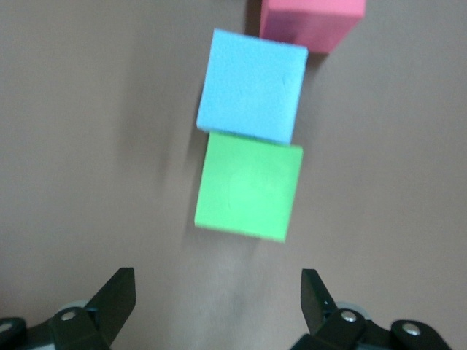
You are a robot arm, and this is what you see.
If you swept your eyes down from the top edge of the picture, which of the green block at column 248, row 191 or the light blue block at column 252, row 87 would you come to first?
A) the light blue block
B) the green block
A) the light blue block
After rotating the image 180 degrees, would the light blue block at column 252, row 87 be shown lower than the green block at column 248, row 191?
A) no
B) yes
B) yes
